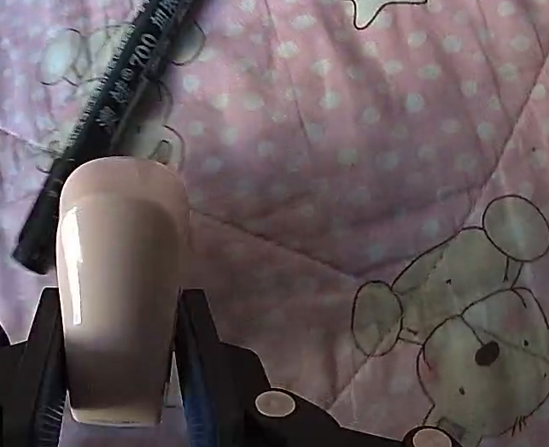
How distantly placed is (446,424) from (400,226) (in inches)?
2.06

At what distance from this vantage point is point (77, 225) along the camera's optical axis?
88 millimetres

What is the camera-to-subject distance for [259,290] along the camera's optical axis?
13.8 cm

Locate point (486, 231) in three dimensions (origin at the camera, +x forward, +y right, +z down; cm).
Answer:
(12.9, 5.5, 0.3)

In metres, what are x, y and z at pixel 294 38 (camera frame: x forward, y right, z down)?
(0.143, 0.007, -0.051)

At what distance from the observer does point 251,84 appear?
0.144m

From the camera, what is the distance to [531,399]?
0.397 ft

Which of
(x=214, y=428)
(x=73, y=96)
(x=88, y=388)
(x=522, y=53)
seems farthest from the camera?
(x=73, y=96)

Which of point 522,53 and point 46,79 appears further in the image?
point 46,79

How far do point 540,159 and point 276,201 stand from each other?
2.89 inches

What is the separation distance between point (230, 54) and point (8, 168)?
8.2 centimetres

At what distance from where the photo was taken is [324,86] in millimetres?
140

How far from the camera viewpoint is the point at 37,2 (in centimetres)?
16.2

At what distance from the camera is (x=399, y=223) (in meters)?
0.133

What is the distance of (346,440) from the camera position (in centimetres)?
7.7

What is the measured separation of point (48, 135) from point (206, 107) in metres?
0.054

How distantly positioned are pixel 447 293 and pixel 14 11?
0.172m

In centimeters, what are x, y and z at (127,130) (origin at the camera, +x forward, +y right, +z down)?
(15.0, -4.3, -2.8)

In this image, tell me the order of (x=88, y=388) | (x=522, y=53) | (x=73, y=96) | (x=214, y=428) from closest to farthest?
(x=214, y=428)
(x=88, y=388)
(x=522, y=53)
(x=73, y=96)

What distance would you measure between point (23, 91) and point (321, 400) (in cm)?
13.6

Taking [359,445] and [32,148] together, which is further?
[32,148]

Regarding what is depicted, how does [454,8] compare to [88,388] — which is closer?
[88,388]

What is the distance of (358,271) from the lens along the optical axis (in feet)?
0.440
